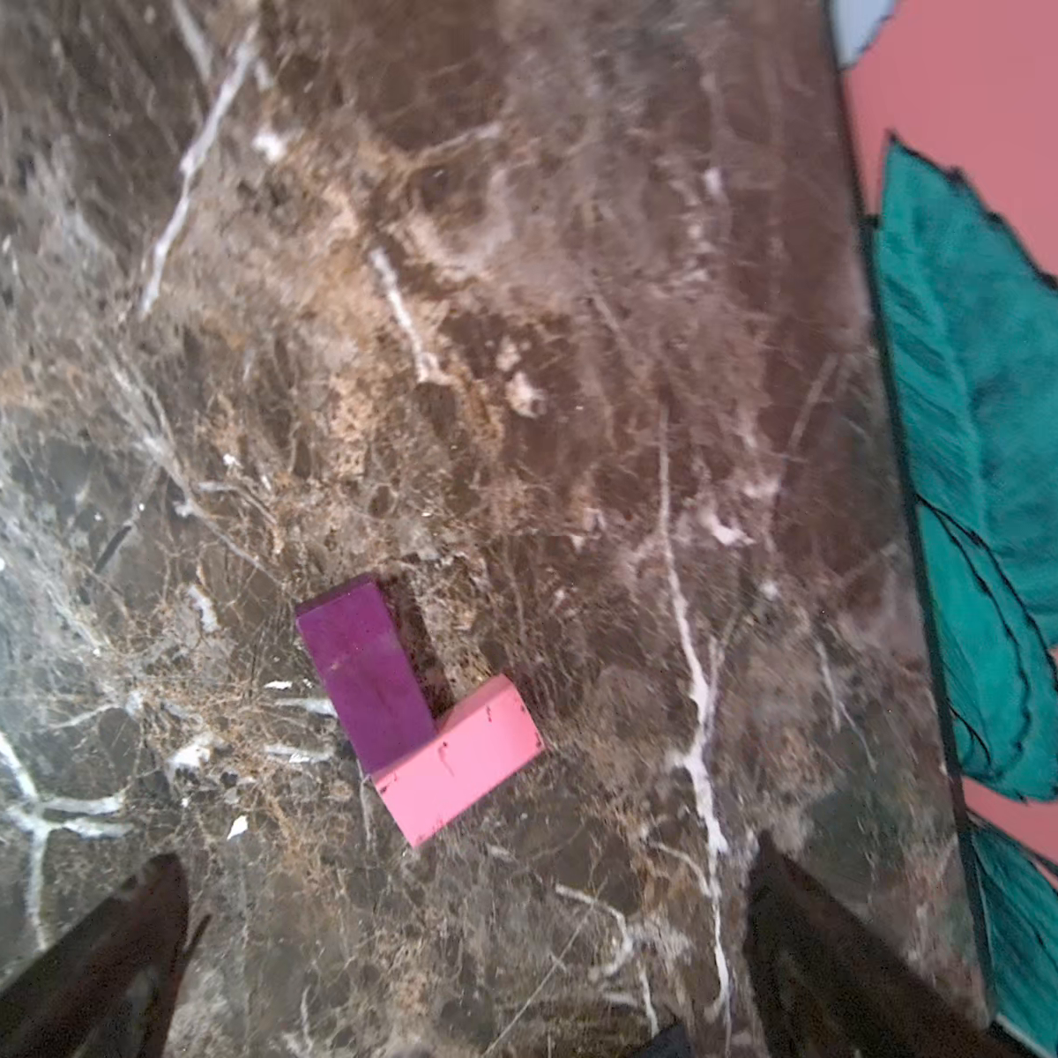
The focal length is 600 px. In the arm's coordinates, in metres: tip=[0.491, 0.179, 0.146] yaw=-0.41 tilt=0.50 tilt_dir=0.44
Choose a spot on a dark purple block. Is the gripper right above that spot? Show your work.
Dark purple block: pixel (361, 678)
Where the gripper would land: (354, 670)
Gap right in the image ≈ 0.003 m
Gap up in the image ≈ -0.003 m
Image right, in the arm's axes = (cos(yaw), sin(yaw)) = (cos(-0.41), sin(-0.41)) = (0.917, -0.399)
Image up, in the arm's axes = (-sin(yaw), cos(yaw)) = (0.399, 0.917)
Move = gap right × image right + gap up × image up = 0.003 × (0.917, -0.399) + (-0.003) × (0.399, 0.917) = (0.002, -0.004) m
Goal = tip + move = (0.491, 0.179) + (0.002, -0.004) = (0.493, 0.175) m
Distance to move = √(0.002² + (-0.004)²) = 0.004 m
Lined up (within 0.02 m)? 0.004 < 0.02, so yes
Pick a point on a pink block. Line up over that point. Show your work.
Pink block: pixel (463, 759)
Where the gripper would land: (354, 670)
Gap right in the image ≈ 0.039 m
Gap up in the image ≈ -0.035 m
Image right, in the arm's axes = (cos(yaw), sin(yaw)) = (cos(-0.41), sin(-0.41)) = (0.917, -0.399)
Image up, in the arm's axes = (-sin(yaw), cos(yaw)) = (0.399, 0.917)
Move = gap right × image right + gap up × image up = 0.039 × (0.917, -0.399) + (-0.035) × (0.399, 0.917) = (0.022, -0.048) m
Goal = tip + move = (0.491, 0.179) + (0.022, -0.048) = (0.513, 0.131) m
Distance to move = √(0.022² + (-0.048)²) = 0.053 m
Lined up already (within 0.02 m)? 0.053 ≥ 0.02, so no
